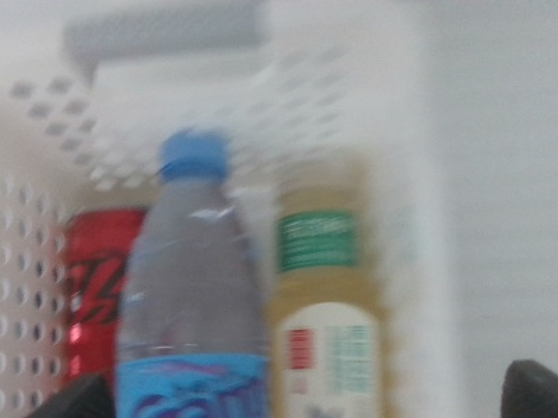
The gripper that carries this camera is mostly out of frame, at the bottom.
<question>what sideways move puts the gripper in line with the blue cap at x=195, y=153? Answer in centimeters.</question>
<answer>left by 4.3 centimeters</answer>
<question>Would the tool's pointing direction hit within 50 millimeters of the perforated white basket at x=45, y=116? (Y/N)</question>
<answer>N</answer>
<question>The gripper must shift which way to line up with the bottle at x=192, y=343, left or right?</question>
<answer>left</answer>
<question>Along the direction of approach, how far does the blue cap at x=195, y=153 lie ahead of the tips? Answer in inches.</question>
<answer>6.6 inches</answer>
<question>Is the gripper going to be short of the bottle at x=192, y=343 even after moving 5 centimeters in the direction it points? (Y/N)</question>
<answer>Y</answer>
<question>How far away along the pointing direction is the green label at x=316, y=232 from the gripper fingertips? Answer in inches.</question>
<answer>6.5 inches</answer>
